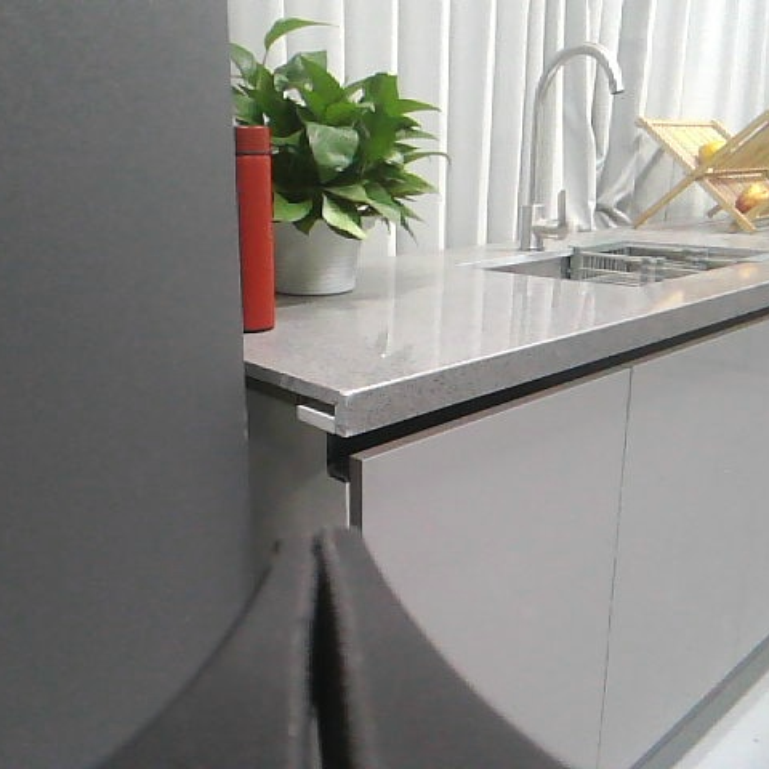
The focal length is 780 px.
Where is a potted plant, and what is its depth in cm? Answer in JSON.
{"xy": [343, 140], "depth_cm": 107.2}
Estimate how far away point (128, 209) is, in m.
0.496
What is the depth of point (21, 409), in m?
0.461
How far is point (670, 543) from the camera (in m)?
1.225
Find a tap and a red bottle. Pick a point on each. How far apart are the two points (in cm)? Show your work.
Tap: at (558, 228), depth: about 177.8 cm
Red bottle: at (252, 136), depth: about 88.1 cm
Offset across the image: about 61.7 cm
Depth offset = 177.8 - 88.1 = 89.7 cm
Total distance = sqrt(offset across the image^2 + depth offset^2) = sqrt(61.7^2 + 89.7^2) = 108.9 cm
